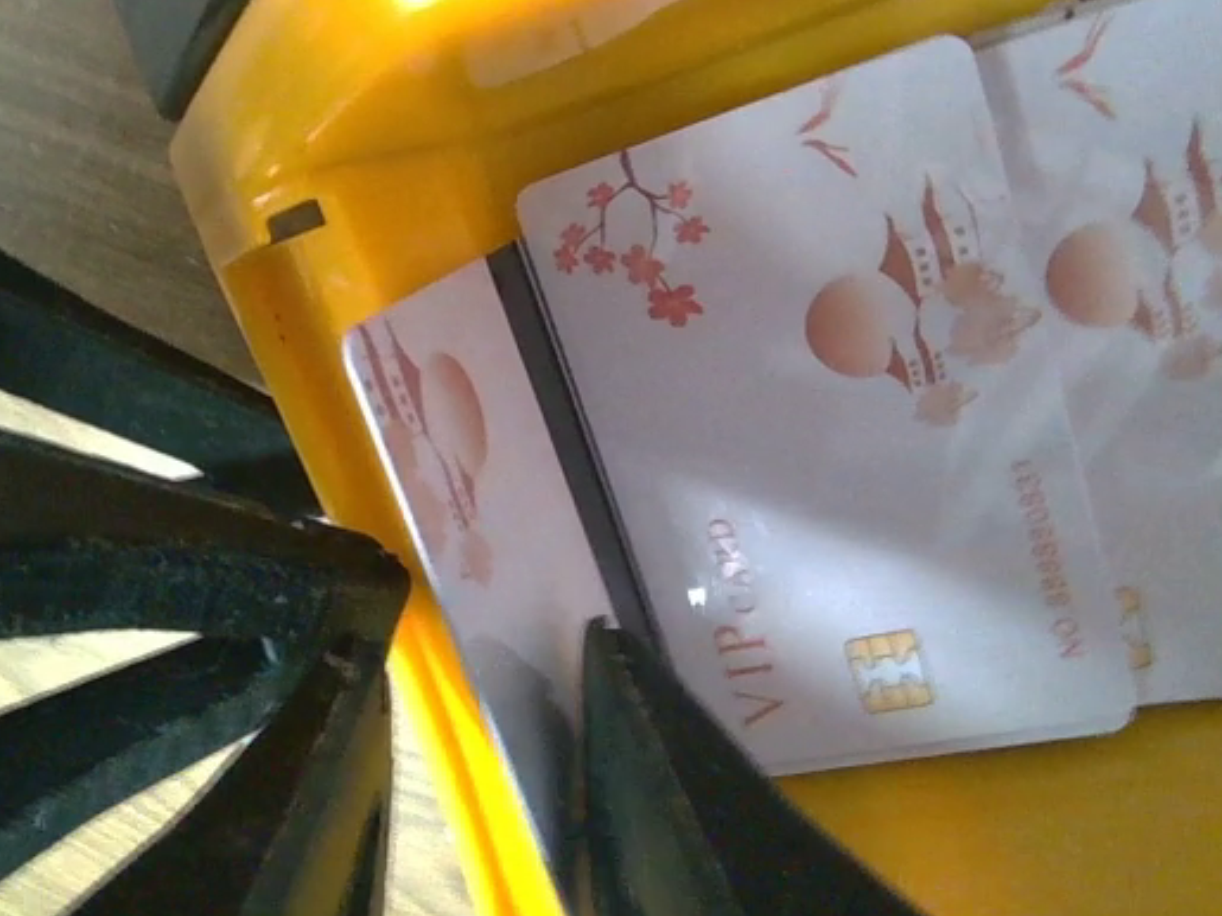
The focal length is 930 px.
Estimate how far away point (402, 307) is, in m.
0.085
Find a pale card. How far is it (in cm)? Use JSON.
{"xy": [793, 297], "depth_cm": 10.2}
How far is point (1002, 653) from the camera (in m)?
0.114
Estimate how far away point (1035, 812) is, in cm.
11.1
